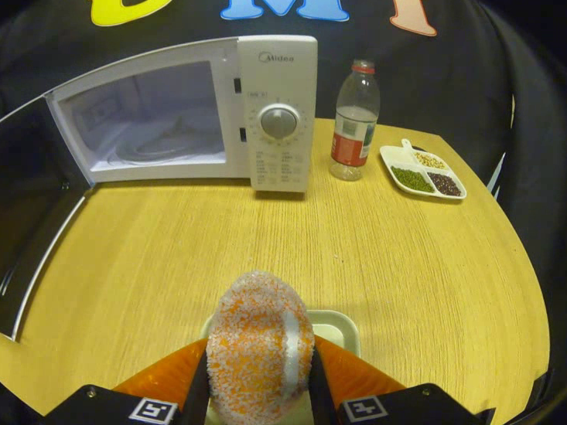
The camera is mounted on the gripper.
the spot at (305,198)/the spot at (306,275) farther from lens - the spot at (305,198)
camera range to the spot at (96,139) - 344 millimeters
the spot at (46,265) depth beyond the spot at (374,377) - 157 millimeters
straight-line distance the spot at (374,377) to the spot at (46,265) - 437 millimeters
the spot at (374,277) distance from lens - 255 millimeters
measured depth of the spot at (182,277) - 249 millimeters
